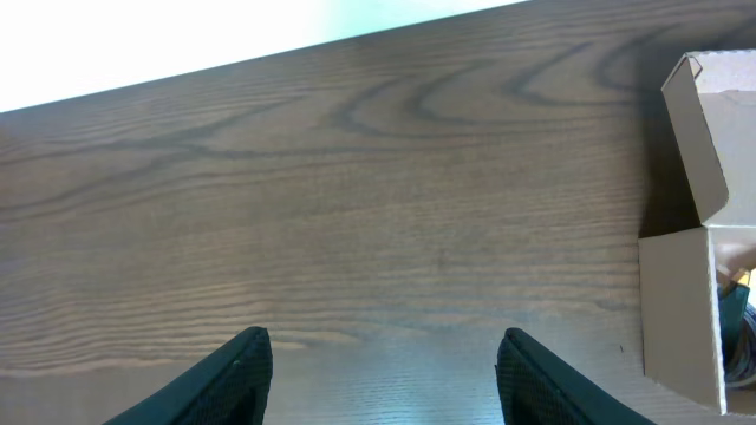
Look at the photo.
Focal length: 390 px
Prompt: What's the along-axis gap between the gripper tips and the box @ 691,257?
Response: Estimated 7.3 in.

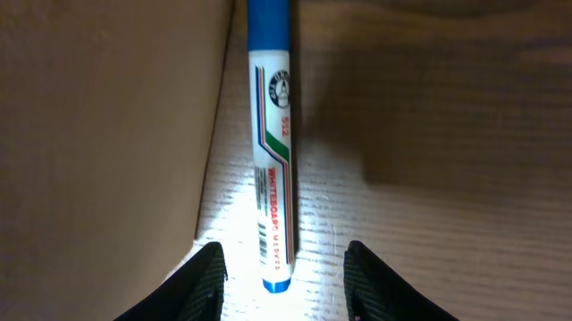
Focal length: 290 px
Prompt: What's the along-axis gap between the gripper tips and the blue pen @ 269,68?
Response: Estimated 1.3 in.

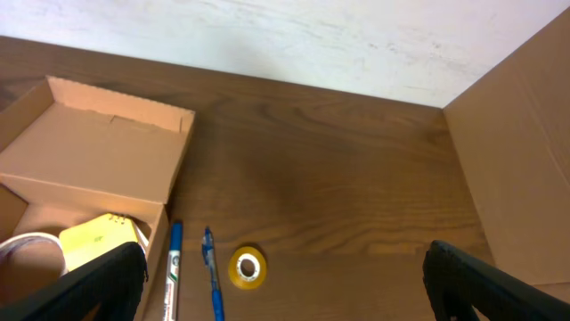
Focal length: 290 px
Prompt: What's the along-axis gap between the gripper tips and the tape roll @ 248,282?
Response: Estimated 9.0 in.

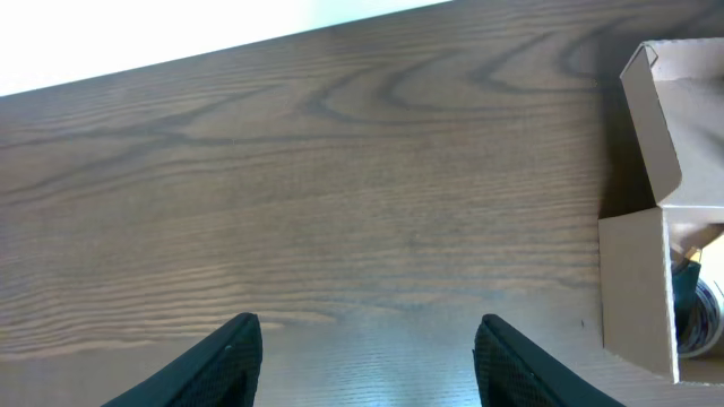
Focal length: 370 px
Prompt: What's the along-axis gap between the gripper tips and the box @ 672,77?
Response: Estimated 10.9 in.

